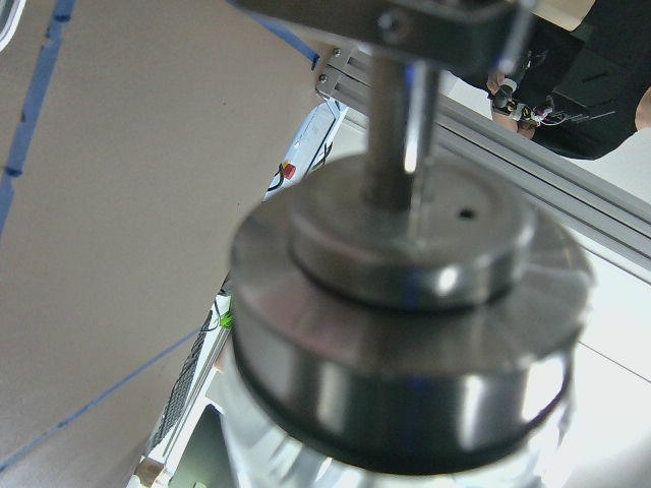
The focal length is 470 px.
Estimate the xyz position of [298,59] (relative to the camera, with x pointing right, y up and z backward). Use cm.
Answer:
(-2.9, 18.9, -48.4)

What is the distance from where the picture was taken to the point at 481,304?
0.385 ft

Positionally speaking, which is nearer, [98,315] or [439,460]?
[439,460]

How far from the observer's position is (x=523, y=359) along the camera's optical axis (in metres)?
0.108

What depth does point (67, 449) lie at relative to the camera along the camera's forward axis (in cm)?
48.0

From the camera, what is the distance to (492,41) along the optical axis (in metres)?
0.096

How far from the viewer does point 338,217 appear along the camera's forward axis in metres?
0.124

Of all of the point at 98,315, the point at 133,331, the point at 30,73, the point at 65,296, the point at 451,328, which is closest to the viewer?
the point at 451,328

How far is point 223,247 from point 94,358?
0.210m

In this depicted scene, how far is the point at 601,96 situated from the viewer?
1.063 metres

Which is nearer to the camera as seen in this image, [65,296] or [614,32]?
[65,296]

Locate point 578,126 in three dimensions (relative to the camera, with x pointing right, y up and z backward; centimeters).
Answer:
(72.7, 33.5, -135.8)

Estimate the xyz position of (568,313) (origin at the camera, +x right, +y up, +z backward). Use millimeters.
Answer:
(61, -18, -119)

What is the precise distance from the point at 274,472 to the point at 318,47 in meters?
0.458

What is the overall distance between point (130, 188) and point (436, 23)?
0.289m

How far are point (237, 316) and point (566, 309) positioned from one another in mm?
85

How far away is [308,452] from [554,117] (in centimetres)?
119.3

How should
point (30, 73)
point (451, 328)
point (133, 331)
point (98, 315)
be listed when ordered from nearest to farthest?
point (451, 328), point (30, 73), point (98, 315), point (133, 331)

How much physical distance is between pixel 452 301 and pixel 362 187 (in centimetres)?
4.0

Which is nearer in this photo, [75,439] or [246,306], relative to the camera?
[246,306]

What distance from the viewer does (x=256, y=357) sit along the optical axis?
0.400 ft

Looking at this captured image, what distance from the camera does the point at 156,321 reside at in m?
0.518

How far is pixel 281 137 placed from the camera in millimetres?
569
